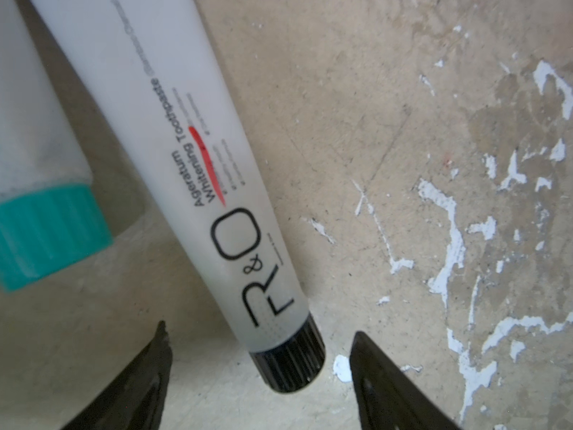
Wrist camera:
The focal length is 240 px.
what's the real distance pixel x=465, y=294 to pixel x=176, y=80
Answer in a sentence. Going straight from pixel x=465, y=294 to pixel x=176, y=80 covers 18.9cm.
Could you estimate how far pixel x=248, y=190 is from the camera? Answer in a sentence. Judging by eye, pixel x=248, y=190 is 7.9cm from the camera.
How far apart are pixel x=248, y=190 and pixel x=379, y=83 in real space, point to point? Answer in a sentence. The 3D distance between pixel x=248, y=190 and pixel x=379, y=83 comes to 8.7cm.
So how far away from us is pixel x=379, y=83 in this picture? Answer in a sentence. The distance from the camera to pixel x=379, y=83 comes out to 11.9cm.
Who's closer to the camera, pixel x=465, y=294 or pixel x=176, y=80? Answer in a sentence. Out of pixel x=465, y=294 and pixel x=176, y=80, closest to the camera is pixel x=176, y=80.
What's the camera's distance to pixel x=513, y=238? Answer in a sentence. The distance from the camera to pixel x=513, y=238 comes out to 17.0cm.
